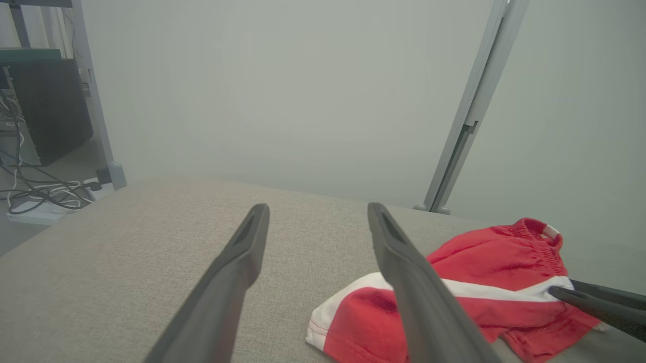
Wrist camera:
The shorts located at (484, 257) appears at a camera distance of 0.260 m.
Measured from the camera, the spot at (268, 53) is 0.628 m away.
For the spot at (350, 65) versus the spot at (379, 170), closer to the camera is the spot at (350, 65).
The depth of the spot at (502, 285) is 0.245 m.
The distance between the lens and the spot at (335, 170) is 0.736 m.
